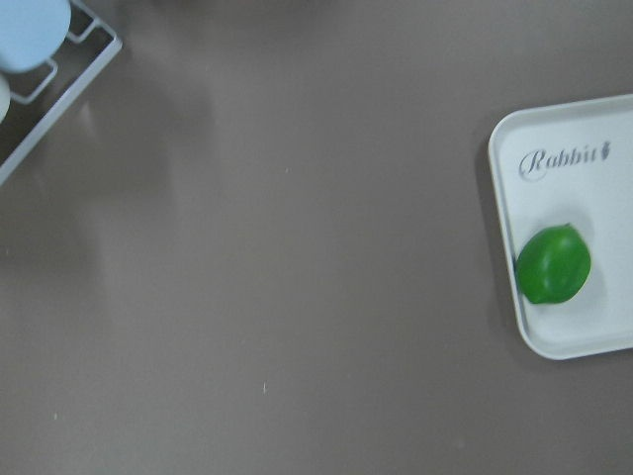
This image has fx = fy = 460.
<question>Tell me how far into the scene the point at (393, 113) sits, measured from the camera. In m, please.</question>
<answer>0.426 meters</answer>
<question>Could you check if the point at (409, 222) is closer to the camera than 0.2 meters? Yes or no?</question>
<answer>no</answer>
<question>Distance of the point at (243, 216) from the lens? In m, please.</question>
<answer>0.418 meters</answer>
<question>What is the depth value of the point at (429, 173)? In m, please.</question>
<answer>0.422 meters</answer>
<question>Say the depth of the point at (319, 455). In m, please.</question>
<answer>0.403 meters</answer>
<question>From where this photo was taken, how far away is the point at (412, 74)? In m, please.</question>
<answer>0.429 meters</answer>
<question>From this vantage point, how far off is the point at (493, 237)? In m, please.</question>
<answer>0.417 meters</answer>
